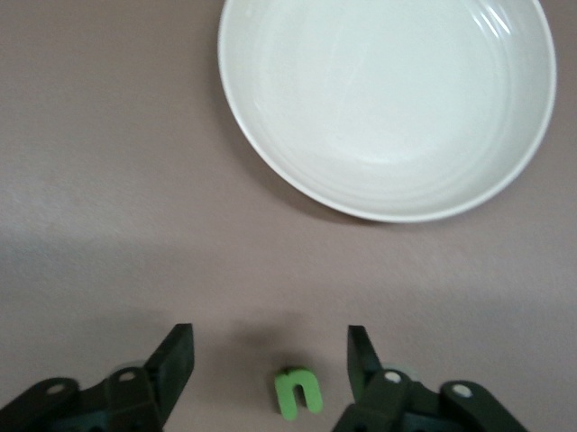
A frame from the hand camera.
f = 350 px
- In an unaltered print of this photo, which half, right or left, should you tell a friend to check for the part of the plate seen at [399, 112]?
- Right.
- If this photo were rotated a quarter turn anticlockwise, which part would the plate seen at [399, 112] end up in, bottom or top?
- Top.
